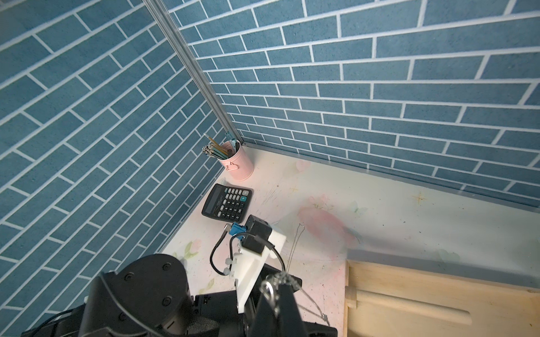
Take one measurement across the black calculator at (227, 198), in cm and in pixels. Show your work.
Physical span ≈ 11.6 cm
Edges: (222, 220), (231, 186)
Span in the image = √((231 − 222)² + (220 − 186)²) = 35 px
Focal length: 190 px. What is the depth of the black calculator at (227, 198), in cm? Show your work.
Distance = focal length × physical span ÷ span in the image = 190 × 11.6 ÷ 35 = 63.0 cm
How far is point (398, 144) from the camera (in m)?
0.467
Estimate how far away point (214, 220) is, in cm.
65.3
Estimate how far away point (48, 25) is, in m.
0.395
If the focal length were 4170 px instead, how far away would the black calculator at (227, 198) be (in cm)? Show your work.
Distance = focal length × physical span ÷ span in the image = 4170 × 11.6 ÷ 35 = 1382.1 cm
